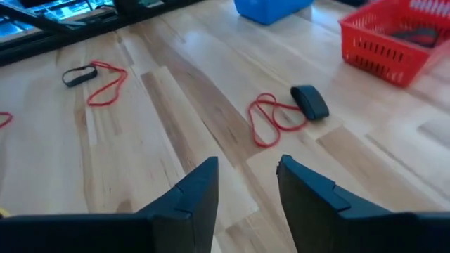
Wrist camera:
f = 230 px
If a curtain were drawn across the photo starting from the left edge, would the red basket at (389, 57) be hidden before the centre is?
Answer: no
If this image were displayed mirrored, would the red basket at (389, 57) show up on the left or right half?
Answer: left
